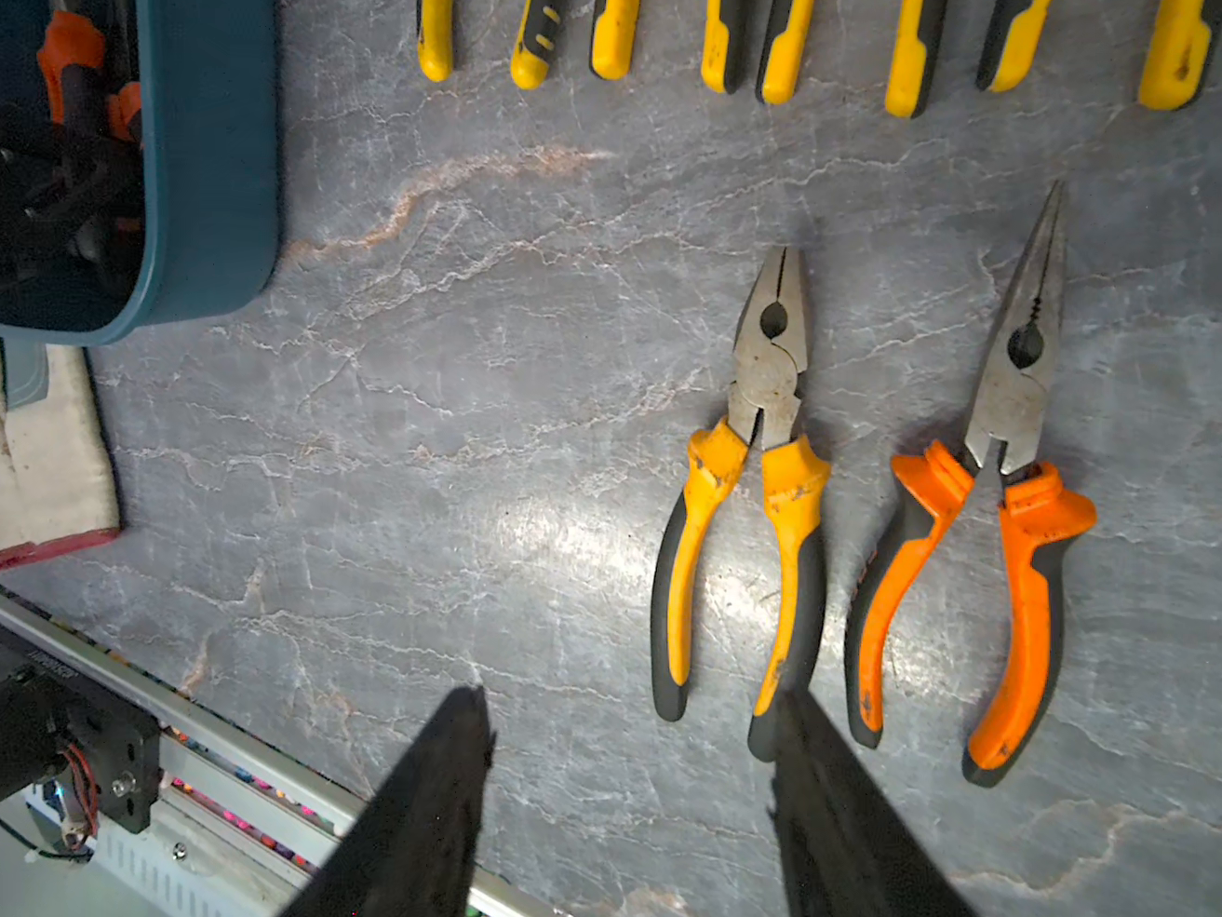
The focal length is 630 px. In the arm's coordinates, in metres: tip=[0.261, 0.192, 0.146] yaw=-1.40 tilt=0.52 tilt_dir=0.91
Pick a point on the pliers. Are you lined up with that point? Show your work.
Pliers: pixel (762, 424)
Going straight down, the gripper lands at: (763, 494)
Error right in the image ≈ 0.002 m
Error up in the image ≈ 0.025 m
Image right, in the arm's axes = (cos(yaw), sin(yaw)) = (cos(-1.40), sin(-1.40)) = (0.170, -0.985)
Image up, in the arm's axes = (-sin(yaw), cos(yaw)) = (0.985, 0.170)
Move = error right × image right + error up × image up = 0.002 × (0.170, -0.985) + 0.025 × (0.985, 0.170) = (0.025, 0.002) m
New position = tip + move = (0.261, 0.192) + (0.025, 0.002) = (0.286, 0.194) m
Distance to move = √(0.025² + 0.002²) = 0.025 m
Lined up (within 0.02 m)? 0.025 ≥ 0.02, so no
